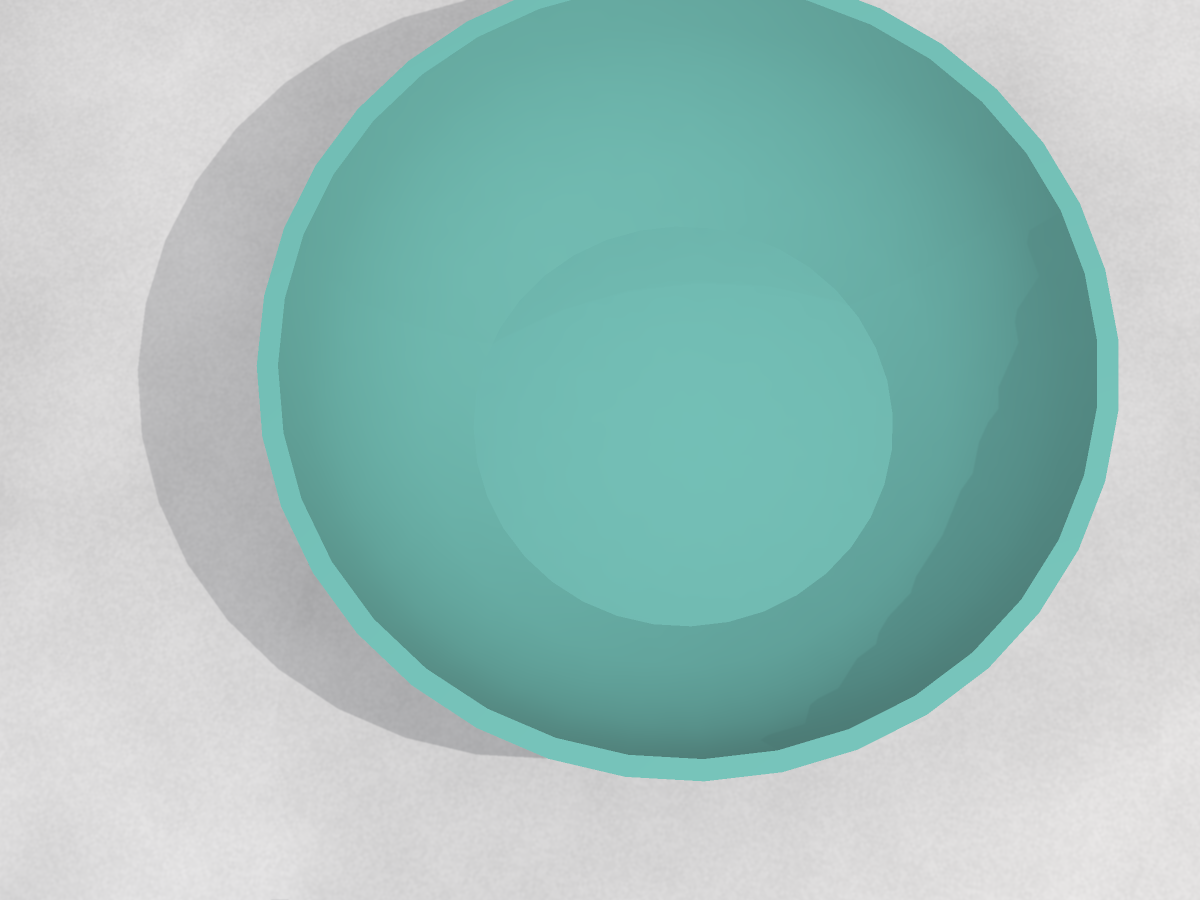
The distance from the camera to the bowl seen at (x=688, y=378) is 38.2 cm.
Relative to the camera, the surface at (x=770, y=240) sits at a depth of 38.8 cm.
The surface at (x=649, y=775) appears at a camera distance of 33.2 cm.
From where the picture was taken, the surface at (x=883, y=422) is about 37.9 cm away.
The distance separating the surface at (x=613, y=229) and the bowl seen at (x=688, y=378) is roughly 2.7 cm.
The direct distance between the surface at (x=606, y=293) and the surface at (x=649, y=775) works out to 8.7 cm.
